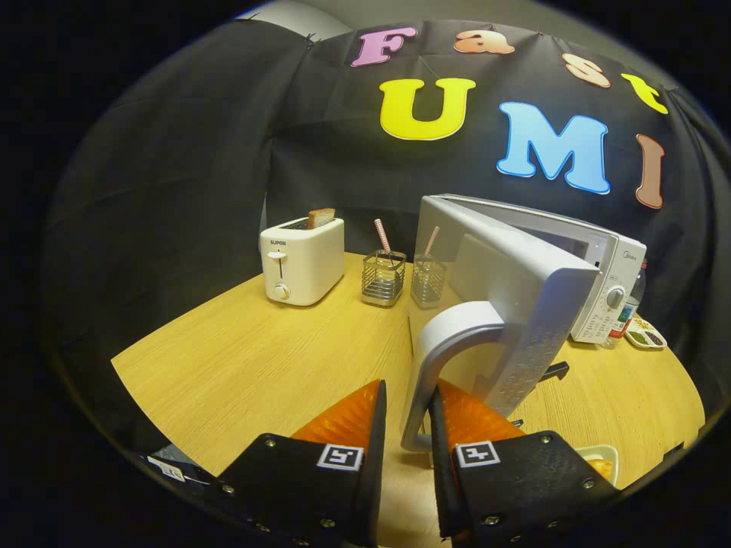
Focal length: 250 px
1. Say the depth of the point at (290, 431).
Approximately 22 cm.
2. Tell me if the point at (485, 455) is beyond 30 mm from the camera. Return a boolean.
true
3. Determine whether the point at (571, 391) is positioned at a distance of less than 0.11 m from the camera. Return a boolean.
false
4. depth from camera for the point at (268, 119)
It's 75 cm away.
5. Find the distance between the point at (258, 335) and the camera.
I'd say 40 cm.
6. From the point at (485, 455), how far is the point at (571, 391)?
Close to 34 cm.
